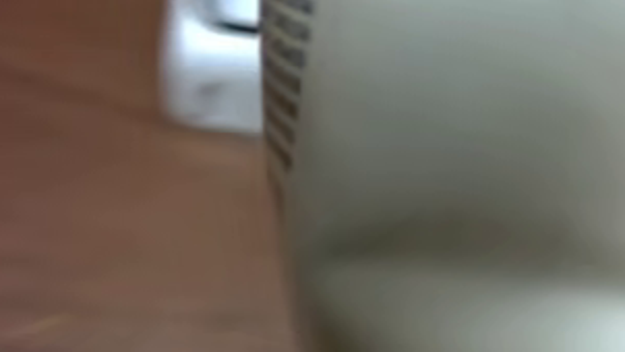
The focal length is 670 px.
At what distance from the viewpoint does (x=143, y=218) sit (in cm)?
35.8

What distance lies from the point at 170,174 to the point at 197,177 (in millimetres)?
13

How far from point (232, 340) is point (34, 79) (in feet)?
0.568

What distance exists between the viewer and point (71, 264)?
0.346m

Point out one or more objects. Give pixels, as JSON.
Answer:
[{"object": "white tube", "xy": [495, 112]}]

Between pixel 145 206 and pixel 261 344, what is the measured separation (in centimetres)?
9.2

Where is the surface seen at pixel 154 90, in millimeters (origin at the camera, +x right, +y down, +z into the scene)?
(-84, -47, 384)

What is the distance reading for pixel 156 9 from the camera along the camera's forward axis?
1.325ft

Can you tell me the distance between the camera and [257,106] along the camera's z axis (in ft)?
1.184

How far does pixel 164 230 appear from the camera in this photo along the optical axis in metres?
0.356

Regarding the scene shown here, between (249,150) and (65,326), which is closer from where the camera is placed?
(65,326)

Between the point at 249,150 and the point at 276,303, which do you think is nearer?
the point at 276,303

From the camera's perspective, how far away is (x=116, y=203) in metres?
0.359

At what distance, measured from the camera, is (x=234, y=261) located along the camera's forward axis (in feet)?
1.161

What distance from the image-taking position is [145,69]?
389 mm

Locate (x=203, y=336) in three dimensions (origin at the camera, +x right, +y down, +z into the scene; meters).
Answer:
(-0.051, 0.078, 0.339)

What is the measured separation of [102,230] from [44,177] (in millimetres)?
40
